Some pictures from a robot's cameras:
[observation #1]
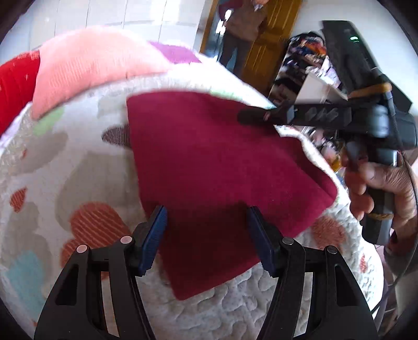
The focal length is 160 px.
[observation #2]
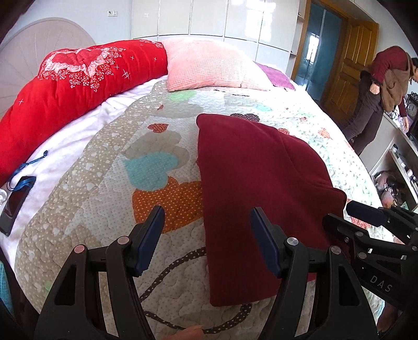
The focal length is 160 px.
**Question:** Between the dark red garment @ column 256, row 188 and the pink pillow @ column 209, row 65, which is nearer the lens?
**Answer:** the dark red garment

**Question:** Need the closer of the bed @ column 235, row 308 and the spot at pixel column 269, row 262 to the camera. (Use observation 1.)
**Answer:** the spot at pixel column 269, row 262

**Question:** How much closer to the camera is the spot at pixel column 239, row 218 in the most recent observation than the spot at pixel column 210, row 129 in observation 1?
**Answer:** 59 mm

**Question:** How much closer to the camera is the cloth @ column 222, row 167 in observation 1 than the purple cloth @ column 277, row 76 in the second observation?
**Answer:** 471 mm

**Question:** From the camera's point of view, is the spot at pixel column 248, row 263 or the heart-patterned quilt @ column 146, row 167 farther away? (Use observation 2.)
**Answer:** the heart-patterned quilt @ column 146, row 167

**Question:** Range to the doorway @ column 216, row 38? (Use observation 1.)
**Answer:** 1934 mm

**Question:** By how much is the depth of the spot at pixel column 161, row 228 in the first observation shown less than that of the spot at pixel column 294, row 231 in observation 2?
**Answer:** 26 mm

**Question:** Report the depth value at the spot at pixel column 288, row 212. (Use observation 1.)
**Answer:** 135 mm

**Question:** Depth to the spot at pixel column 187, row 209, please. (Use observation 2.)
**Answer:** 177 mm

